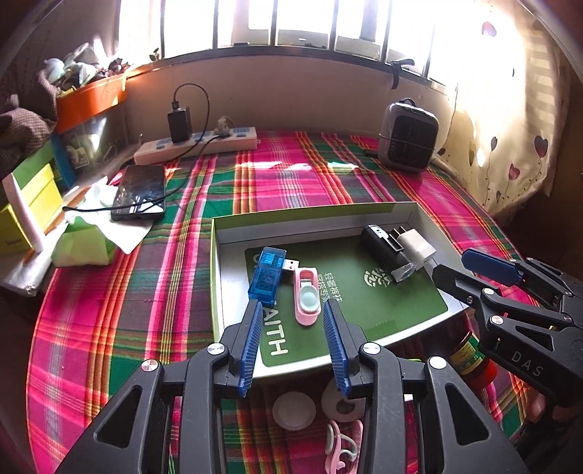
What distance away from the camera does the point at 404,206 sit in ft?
0.81

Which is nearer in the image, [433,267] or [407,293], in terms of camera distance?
[407,293]

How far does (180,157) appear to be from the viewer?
0.37m

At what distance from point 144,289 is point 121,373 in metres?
0.09

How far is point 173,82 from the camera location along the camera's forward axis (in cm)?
38.0

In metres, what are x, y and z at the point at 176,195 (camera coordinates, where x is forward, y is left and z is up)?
(0.281, 0.161, 0.073)

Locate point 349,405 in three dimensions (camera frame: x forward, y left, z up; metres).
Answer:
(0.115, -0.038, -0.101)

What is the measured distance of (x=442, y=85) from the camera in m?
0.41

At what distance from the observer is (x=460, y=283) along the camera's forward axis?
0.362 feet

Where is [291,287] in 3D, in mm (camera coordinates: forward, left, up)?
(194, -1, -34)

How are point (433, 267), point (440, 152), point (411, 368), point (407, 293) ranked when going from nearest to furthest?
point (411, 368), point (407, 293), point (433, 267), point (440, 152)

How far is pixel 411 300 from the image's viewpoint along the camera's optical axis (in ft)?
0.62

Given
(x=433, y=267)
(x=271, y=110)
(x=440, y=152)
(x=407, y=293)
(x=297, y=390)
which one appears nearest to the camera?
(x=297, y=390)

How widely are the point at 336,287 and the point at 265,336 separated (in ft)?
0.25

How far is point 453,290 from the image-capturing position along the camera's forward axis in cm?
11.3

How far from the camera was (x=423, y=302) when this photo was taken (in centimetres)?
18.9

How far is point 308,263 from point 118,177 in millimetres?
404

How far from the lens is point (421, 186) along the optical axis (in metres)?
0.36

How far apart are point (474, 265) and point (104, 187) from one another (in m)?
0.43

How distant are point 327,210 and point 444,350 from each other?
7.15 inches

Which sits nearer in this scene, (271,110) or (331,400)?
(331,400)

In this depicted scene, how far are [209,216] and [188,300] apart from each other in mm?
110

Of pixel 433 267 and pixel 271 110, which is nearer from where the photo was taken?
pixel 433 267
